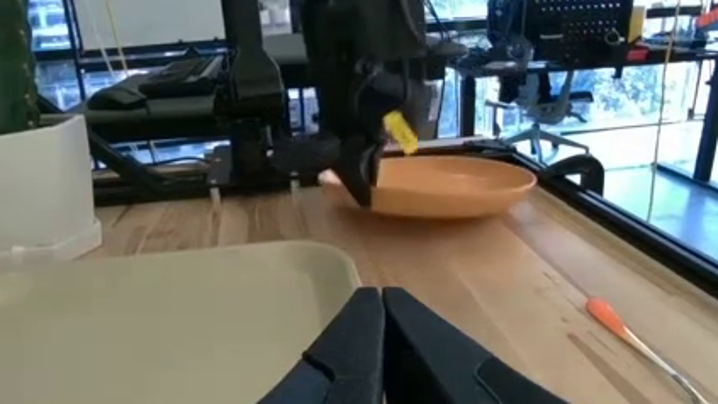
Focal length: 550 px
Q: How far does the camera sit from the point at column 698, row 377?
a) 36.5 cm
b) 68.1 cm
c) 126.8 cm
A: a)
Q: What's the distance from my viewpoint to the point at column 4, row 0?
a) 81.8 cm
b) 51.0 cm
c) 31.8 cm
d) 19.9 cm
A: b)
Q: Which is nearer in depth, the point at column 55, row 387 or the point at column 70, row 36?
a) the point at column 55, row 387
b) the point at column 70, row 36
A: a)
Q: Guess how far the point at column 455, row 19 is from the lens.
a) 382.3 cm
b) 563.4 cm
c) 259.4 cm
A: a)
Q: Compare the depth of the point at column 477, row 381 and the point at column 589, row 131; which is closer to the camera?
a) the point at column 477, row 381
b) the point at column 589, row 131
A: a)
